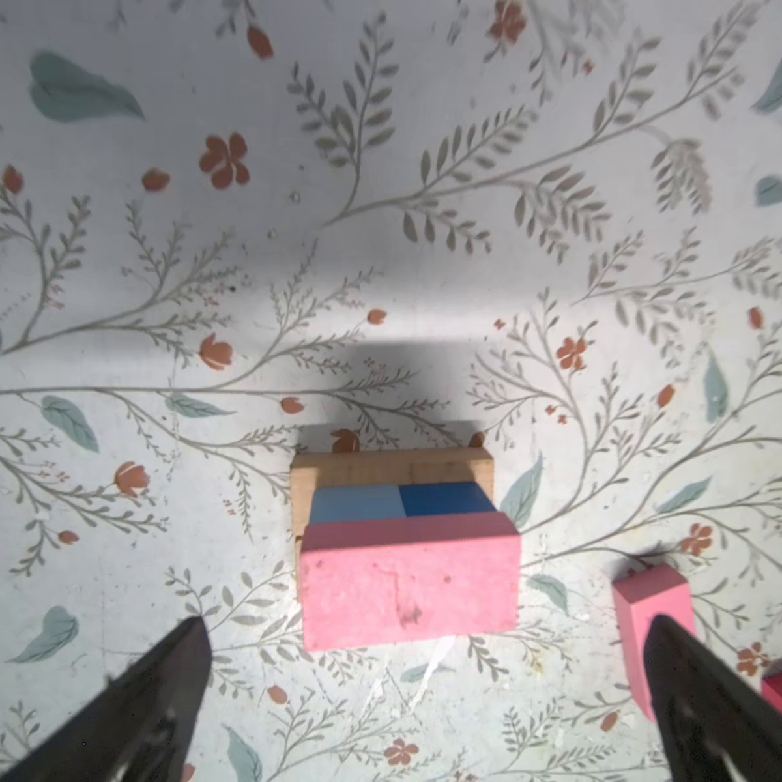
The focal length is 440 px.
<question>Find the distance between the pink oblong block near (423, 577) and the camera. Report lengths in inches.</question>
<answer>4.8 inches</answer>
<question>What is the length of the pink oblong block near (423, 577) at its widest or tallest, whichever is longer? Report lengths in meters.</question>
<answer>0.061 meters</answer>
